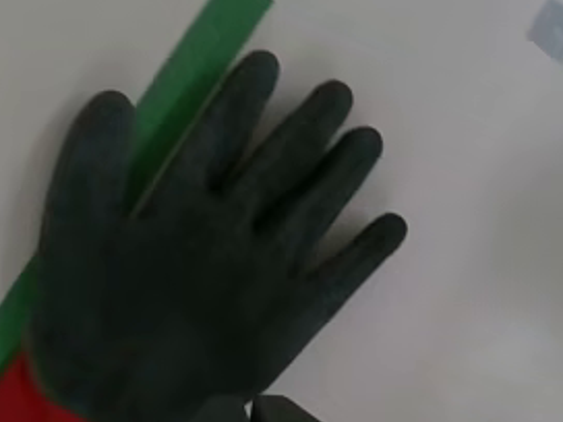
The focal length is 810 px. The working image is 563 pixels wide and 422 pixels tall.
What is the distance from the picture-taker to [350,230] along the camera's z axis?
386mm

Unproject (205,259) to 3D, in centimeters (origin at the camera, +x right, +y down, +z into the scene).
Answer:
(-3.3, 2.1, 34.4)

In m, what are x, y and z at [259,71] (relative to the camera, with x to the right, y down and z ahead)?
(-0.011, -0.060, 0.361)

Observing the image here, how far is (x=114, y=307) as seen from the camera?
33.5 cm

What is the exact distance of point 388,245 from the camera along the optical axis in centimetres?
37.1

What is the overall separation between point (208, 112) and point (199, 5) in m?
0.055

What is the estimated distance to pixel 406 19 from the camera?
400 mm

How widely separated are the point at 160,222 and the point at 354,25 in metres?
0.133

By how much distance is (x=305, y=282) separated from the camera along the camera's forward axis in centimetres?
35.8

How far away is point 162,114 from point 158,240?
0.206 feet

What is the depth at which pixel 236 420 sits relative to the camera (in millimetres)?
92

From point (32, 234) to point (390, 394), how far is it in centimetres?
18.2

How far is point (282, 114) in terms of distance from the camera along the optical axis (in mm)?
381

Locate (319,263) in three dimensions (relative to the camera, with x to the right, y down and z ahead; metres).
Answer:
(0.017, 0.025, 0.379)

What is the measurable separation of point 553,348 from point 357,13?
185 millimetres

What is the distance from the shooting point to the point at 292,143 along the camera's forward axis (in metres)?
0.361

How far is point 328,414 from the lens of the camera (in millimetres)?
377

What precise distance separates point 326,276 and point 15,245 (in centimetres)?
13.8
